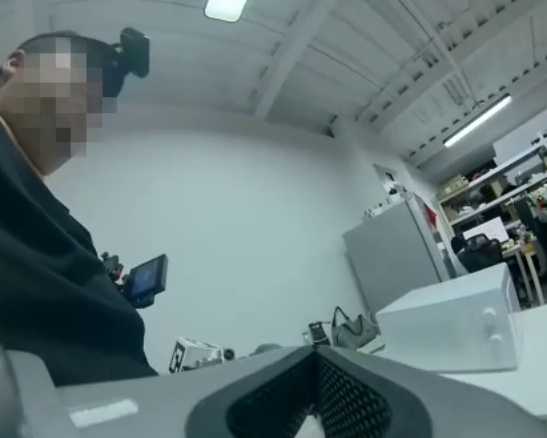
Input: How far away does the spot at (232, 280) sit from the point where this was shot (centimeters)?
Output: 102.5 centimeters.
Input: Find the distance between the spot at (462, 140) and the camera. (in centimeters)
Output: 238.5 centimeters.
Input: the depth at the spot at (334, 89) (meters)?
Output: 1.788 meters.
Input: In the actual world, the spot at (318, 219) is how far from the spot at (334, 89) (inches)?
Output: 52.5 inches.
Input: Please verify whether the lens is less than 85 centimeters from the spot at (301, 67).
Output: No.
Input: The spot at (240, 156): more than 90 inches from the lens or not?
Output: No.
